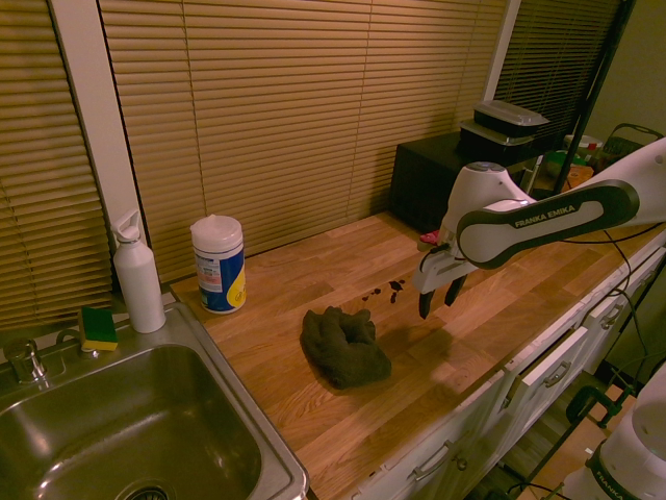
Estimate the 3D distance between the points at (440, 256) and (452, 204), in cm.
10.2
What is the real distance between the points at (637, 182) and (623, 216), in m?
0.043
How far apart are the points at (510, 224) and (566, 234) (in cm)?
7.5
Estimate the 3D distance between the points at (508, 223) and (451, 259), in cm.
20.3
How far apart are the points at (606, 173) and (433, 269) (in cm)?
32.4
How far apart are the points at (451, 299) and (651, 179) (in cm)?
49.0
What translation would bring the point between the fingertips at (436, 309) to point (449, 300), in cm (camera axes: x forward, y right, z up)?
1.6, 3.3, 1.9
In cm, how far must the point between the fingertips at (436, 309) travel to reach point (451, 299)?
4.3
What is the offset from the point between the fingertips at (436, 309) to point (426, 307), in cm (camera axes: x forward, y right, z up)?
-5.3, -3.5, 1.2
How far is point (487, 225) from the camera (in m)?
0.637
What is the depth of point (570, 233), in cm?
56.8
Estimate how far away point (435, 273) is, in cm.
80.0
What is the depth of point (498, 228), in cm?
62.7
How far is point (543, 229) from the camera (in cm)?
58.8
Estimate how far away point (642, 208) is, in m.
0.522
